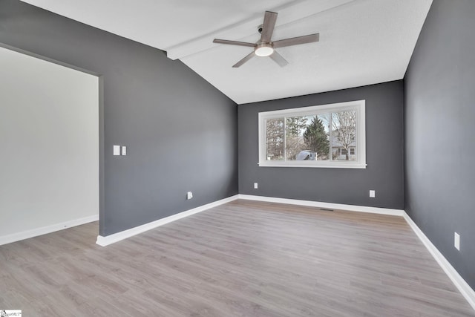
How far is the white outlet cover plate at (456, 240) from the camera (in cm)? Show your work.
Endpoints: (456, 232), (456, 249)
Actual size ~ 14.0 cm
Size in the image = 249 - 232 = 17 px
Focal length ~ 210 px
Depth = focal length * actual size / size in the image = 210 * 14.0 / 17 = 172.9 cm
